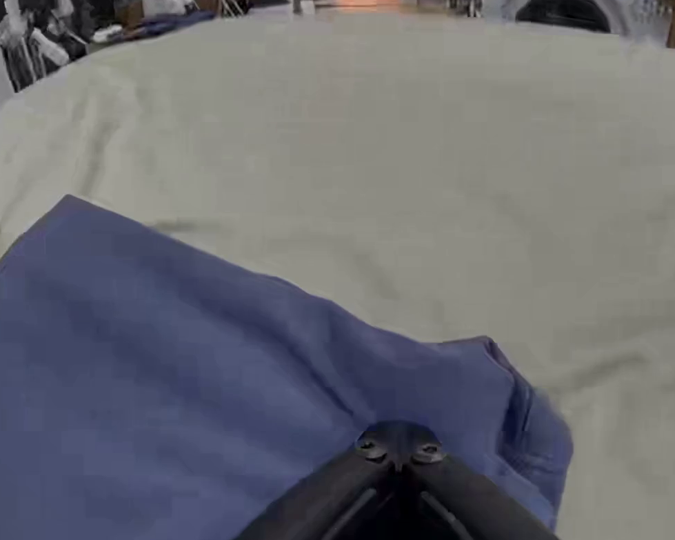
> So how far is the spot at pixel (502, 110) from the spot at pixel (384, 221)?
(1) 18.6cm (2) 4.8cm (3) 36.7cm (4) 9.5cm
1
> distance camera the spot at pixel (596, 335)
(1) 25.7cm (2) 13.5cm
2
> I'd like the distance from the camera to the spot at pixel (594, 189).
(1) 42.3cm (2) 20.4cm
2
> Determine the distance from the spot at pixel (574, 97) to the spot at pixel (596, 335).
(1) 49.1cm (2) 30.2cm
2
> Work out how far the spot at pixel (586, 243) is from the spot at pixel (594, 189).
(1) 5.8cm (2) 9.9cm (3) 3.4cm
1
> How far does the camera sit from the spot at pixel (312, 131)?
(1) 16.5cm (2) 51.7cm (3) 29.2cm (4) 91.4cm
3
